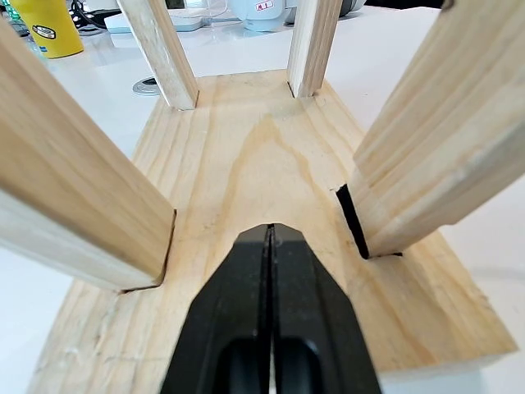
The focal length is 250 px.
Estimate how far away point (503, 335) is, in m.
0.08
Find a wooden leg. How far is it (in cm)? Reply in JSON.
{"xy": [444, 145], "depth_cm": 7.0}
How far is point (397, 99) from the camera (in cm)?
8.3
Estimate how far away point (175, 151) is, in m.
0.16
